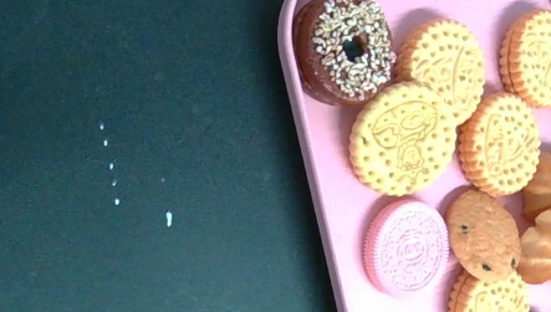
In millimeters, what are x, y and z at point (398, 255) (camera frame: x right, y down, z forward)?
(53, 44, 241)

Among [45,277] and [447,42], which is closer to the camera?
[45,277]

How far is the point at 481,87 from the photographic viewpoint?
25.9 cm

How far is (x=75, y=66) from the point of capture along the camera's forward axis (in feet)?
0.592

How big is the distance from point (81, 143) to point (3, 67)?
35 millimetres

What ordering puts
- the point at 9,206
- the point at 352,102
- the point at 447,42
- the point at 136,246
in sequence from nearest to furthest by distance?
the point at 9,206
the point at 136,246
the point at 352,102
the point at 447,42

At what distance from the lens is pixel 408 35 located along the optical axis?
0.814ft

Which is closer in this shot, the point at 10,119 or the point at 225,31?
the point at 10,119

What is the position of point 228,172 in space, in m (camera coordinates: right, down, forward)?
(-0.019, 0.006, 0.210)

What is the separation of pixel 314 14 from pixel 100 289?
12.7cm

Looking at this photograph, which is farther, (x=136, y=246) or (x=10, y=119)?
(x=136, y=246)

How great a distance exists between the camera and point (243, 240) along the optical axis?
0.213 meters

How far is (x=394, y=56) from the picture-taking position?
22.7 cm

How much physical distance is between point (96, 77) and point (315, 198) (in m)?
0.095

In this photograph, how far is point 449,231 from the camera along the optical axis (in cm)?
25.6

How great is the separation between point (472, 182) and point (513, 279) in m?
0.051

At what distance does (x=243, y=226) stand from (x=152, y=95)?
6.2 centimetres

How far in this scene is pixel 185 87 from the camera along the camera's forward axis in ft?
0.659

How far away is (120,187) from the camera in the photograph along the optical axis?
188 millimetres

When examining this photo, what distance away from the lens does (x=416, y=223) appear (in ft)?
0.805

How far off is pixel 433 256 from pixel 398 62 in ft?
0.290

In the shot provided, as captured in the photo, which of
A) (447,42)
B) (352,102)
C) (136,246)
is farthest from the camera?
(447,42)

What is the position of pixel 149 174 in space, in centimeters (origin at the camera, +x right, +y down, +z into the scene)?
(-4.6, 0.7, 19.4)
